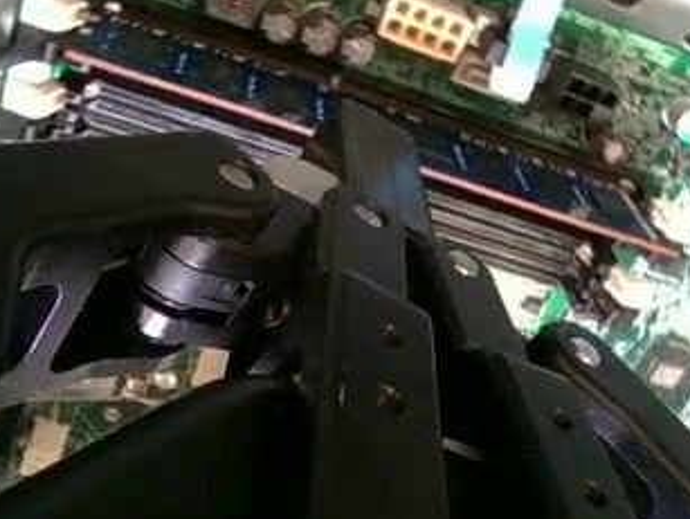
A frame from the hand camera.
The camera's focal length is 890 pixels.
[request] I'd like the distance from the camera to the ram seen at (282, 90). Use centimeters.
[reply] 18.4 centimeters.
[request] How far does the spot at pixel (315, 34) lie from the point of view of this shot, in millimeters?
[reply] 186 millimeters.
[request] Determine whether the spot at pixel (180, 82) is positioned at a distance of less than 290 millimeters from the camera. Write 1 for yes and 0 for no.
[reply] 1
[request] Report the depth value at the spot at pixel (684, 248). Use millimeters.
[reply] 237 millimeters.
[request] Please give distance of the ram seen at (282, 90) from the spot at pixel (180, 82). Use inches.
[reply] 0.9 inches.
